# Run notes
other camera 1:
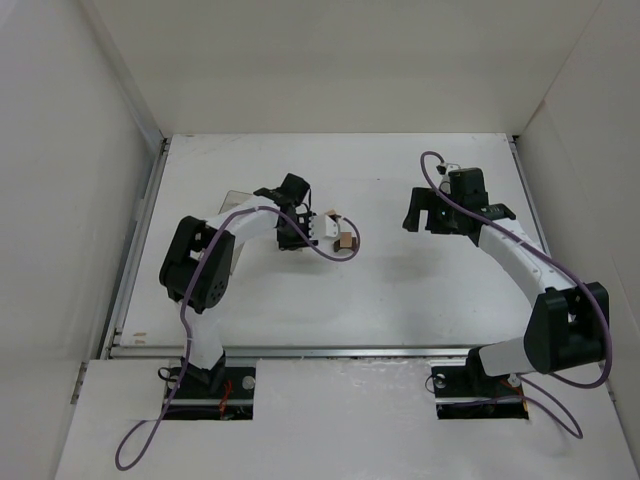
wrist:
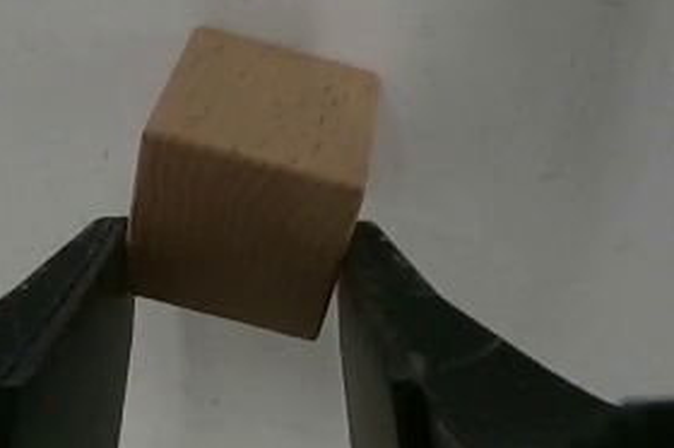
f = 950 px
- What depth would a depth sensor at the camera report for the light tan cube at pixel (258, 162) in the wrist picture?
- Roughly 11.8 centimetres.
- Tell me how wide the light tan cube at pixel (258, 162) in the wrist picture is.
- I'd estimate 2.9 centimetres.
